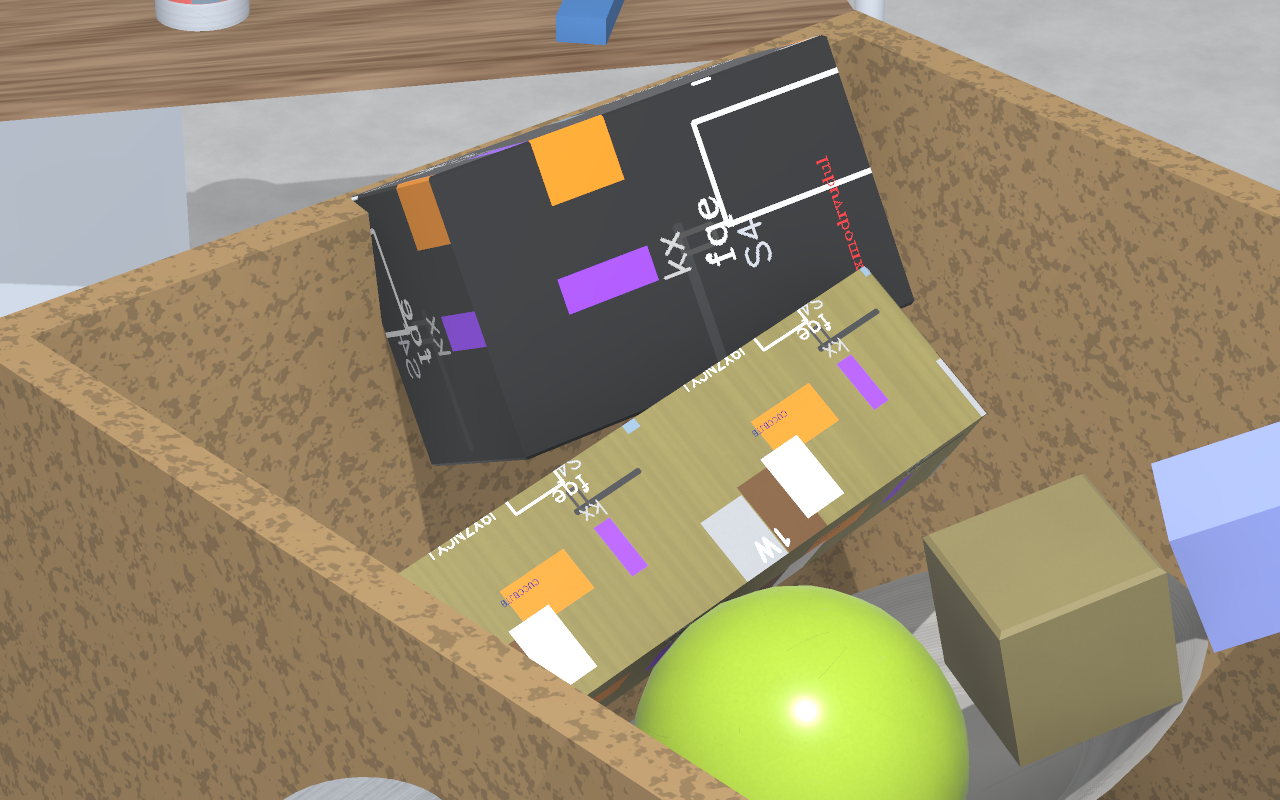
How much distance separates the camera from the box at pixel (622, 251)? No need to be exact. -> The box at pixel (622, 251) sits about 92 centimeters away.
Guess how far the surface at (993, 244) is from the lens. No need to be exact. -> About 102 centimeters.
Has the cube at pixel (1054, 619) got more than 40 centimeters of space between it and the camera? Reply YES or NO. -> YES
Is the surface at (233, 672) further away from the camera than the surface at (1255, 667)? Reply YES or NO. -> NO
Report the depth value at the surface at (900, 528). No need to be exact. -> Depth: 109 centimeters.
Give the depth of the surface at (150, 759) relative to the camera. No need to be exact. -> That's 87 centimeters.
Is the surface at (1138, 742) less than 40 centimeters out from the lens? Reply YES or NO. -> NO
